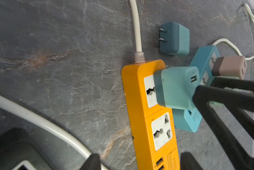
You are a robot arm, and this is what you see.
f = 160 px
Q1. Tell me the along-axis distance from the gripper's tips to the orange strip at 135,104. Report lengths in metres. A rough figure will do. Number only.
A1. 0.09

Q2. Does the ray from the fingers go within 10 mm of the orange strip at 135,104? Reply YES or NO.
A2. NO

